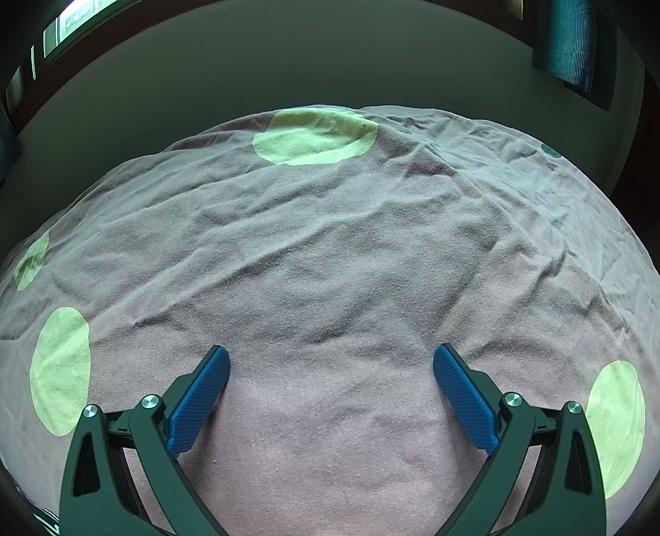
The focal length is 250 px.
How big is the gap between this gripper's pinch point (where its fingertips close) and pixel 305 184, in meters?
0.105

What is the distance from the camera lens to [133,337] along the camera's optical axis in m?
0.101

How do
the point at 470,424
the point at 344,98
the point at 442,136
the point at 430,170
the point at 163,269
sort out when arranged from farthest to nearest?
the point at 344,98 > the point at 442,136 > the point at 430,170 > the point at 163,269 > the point at 470,424

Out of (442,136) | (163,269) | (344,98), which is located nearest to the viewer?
(163,269)

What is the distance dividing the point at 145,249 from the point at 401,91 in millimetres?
441

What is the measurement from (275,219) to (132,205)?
0.146 metres

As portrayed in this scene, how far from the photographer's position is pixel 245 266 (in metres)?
0.124

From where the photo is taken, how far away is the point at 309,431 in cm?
7.9

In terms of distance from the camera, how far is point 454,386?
82mm

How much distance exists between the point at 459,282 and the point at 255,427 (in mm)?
112

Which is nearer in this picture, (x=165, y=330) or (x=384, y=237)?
(x=165, y=330)

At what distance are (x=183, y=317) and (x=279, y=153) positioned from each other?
149mm

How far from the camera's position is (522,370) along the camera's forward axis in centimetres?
8.9

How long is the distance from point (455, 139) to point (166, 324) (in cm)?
30.5

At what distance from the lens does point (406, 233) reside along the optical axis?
13.5 cm

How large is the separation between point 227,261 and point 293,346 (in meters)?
0.060

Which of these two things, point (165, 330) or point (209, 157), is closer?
point (165, 330)

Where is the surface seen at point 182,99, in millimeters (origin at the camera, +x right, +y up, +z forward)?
(-225, 271, 267)

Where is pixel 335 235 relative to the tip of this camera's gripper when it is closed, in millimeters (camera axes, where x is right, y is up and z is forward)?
(1, 59, 6)

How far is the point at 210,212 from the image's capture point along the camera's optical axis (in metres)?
0.151

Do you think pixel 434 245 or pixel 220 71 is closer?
pixel 434 245

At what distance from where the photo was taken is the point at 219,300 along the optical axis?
0.371 ft

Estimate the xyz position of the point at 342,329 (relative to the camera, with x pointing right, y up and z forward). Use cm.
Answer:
(0.5, -2.1, 10.4)

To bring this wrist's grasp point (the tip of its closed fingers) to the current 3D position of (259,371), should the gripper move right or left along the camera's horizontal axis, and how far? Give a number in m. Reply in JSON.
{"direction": "left", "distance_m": 0.029}

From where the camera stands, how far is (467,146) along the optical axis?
0.220m

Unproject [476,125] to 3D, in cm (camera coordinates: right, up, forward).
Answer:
(18.8, 19.6, 24.7)

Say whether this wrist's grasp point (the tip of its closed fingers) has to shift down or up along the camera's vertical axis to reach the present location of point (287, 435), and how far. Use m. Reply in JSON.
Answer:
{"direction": "down", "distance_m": 0.020}
